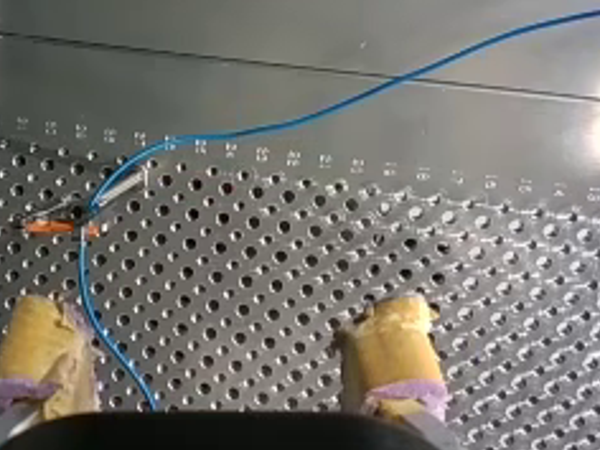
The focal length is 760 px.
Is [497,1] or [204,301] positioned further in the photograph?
[204,301]

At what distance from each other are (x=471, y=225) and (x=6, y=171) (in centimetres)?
30.3

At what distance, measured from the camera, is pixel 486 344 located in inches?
19.90

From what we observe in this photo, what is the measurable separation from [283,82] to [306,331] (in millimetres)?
162

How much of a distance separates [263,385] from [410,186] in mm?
164

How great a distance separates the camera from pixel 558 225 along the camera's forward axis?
19.20 inches

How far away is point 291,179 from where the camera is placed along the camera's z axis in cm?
48.7

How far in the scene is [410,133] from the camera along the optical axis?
0.478 metres

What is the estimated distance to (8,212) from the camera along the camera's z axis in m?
0.496

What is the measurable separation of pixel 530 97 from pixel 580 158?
4.8 centimetres

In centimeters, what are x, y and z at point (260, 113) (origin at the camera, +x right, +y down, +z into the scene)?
(-2.5, -7.0, 47.8)

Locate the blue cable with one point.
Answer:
(377, 87)

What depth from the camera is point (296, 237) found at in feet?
1.622

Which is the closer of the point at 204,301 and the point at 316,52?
the point at 316,52

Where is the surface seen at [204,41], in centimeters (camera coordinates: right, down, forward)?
(-5.9, -11.3, 46.9)

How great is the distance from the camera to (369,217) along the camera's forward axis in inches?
19.31

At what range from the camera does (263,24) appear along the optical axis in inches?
18.35
